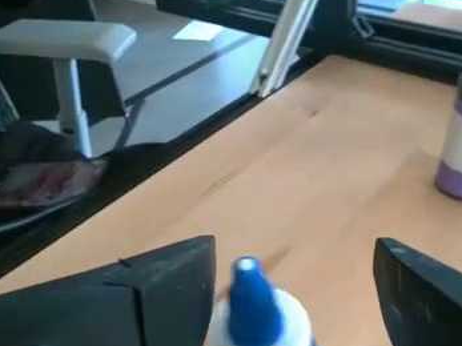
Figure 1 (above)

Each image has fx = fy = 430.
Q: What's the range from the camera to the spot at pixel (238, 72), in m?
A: 2.25 m
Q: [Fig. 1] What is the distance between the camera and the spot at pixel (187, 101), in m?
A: 2.07 m
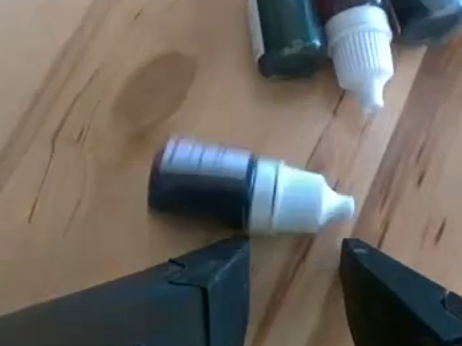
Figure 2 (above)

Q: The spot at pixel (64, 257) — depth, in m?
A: 0.11 m
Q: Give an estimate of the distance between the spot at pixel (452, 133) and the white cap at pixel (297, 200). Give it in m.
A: 0.05 m
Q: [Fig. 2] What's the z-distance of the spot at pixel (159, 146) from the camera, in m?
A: 0.12 m
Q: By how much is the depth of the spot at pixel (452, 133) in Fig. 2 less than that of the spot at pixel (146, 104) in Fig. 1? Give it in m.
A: 1.98 m
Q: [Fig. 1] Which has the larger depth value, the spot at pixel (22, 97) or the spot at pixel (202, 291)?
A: The spot at pixel (22, 97)
